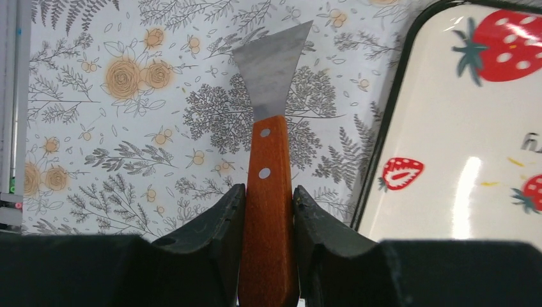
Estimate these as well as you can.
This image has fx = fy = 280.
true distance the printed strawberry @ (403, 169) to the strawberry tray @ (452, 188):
0.05 metres
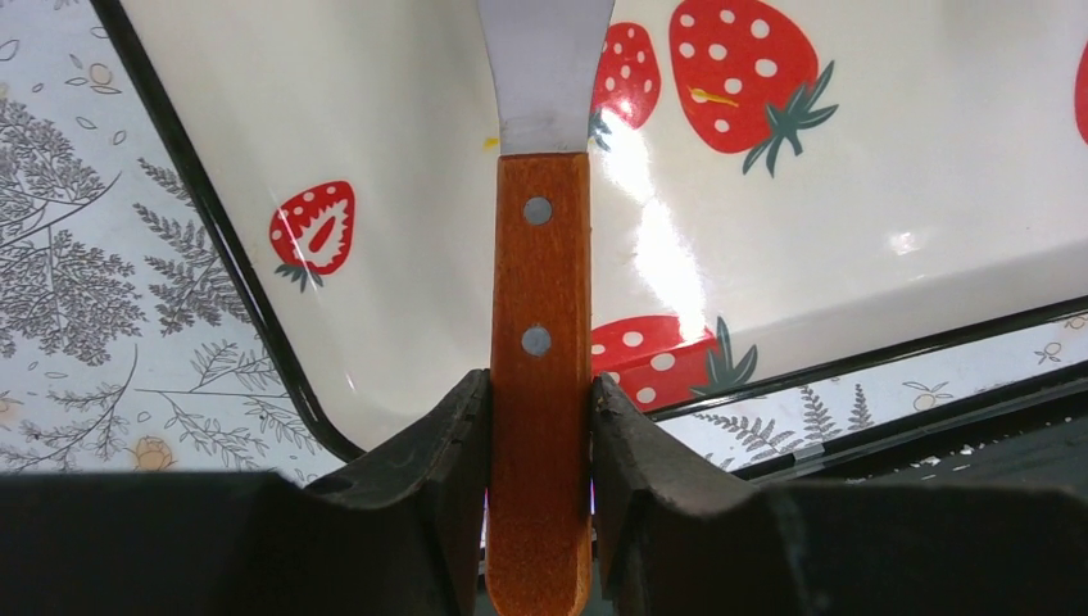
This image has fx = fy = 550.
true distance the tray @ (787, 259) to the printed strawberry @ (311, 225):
0.18 metres
